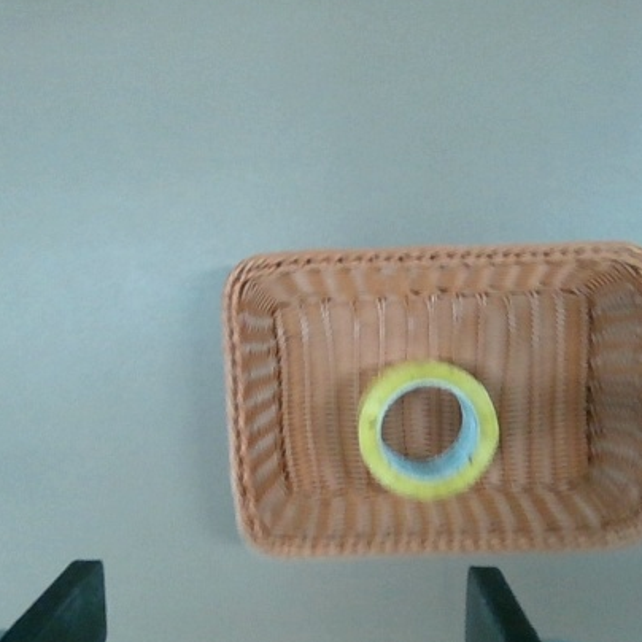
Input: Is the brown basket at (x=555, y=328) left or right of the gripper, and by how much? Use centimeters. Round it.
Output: Approximately 21 centimeters to the right.
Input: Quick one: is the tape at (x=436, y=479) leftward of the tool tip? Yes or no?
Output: no
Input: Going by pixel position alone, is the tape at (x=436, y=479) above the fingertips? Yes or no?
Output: Yes.
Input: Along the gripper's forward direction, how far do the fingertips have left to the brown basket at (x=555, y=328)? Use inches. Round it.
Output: Roughly 15 inches ahead of the tips.
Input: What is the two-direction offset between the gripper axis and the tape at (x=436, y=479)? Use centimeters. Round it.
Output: Move 11 centimeters to the right and 7 centimeters down.
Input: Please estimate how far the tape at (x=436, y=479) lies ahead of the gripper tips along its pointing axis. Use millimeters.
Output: Looks like 382 millimeters.
